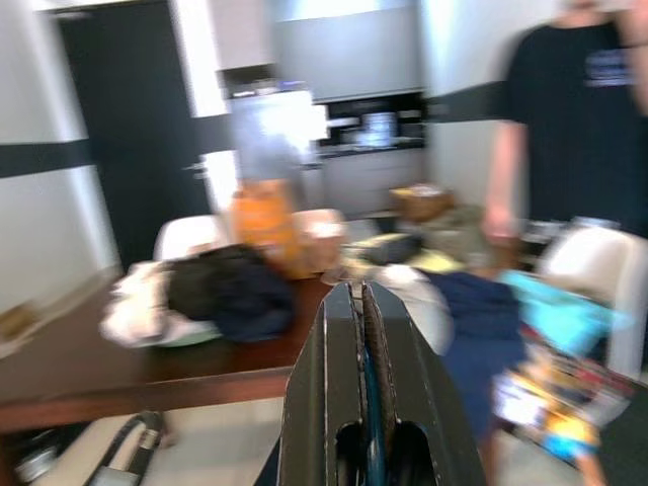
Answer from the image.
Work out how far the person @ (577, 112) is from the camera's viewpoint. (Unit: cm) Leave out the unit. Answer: 105.0
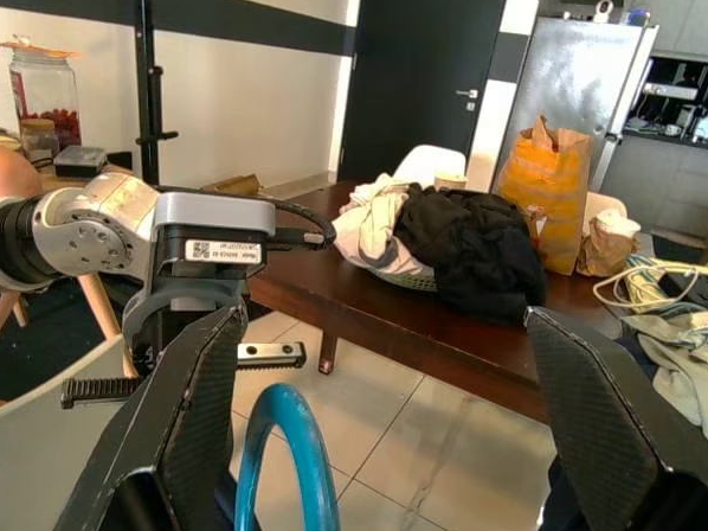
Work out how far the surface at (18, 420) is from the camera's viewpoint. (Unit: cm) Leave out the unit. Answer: 36.6
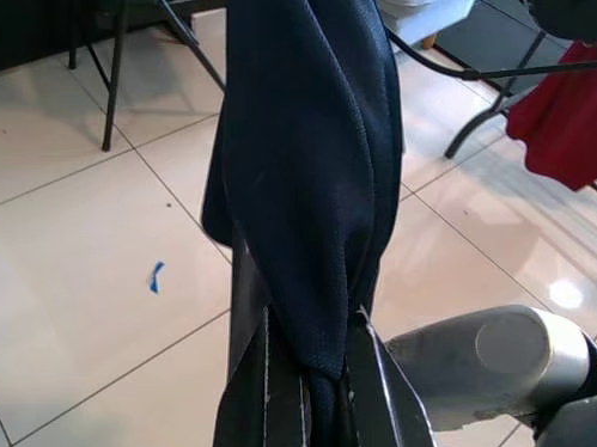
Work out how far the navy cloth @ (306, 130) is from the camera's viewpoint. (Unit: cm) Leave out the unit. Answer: 9.1
